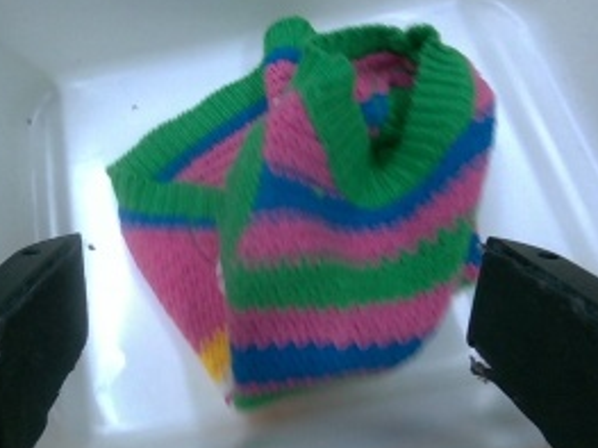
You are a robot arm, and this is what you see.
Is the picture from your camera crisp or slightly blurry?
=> The picture is slightly blurry and soft.
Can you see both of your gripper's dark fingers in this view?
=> Yes, a dark finger is visible at each side of the view.
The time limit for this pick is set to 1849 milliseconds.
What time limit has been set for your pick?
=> 1849 milliseconds
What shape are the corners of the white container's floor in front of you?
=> The corners of the white container's floor are rounded.
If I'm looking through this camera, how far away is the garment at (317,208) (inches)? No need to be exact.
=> 6 in
